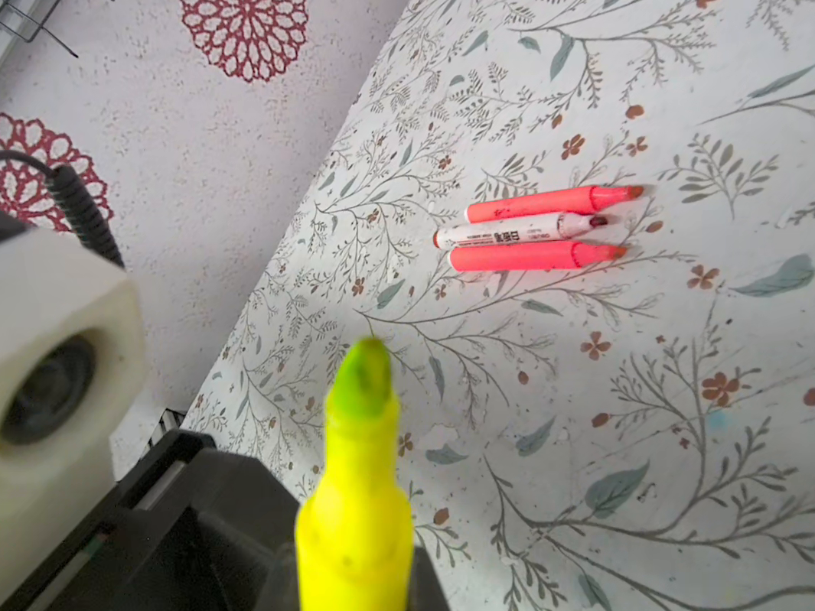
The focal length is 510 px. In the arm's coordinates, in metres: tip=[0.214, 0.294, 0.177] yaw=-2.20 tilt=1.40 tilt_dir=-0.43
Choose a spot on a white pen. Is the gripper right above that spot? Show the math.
White pen: at (539, 228)
Where the gripper would land: (348, 576)
Error right in the image ≈ 0.015 m
Error up in the image ≈ 0.209 m
Image right, in the arm's axes = (cos(yaw), sin(yaw)) = (cos(-2.20), sin(-2.20)) = (-0.589, -0.808)
Image up, in the arm's axes = (-sin(yaw), cos(yaw)) = (0.808, -0.589)
Move = error right · image right + error up · image up = 0.015 · (-0.589, -0.808) + 0.209 · (0.808, -0.589) = (0.160, -0.135) m
Target = tip + move = (0.214, 0.294) + (0.160, -0.135) = (0.374, 0.159) m
Distance to move = √(0.160² + (-0.135)²) = 0.209 m
Lined up (within 0.02 m)? 0.209 ≥ 0.02, so no
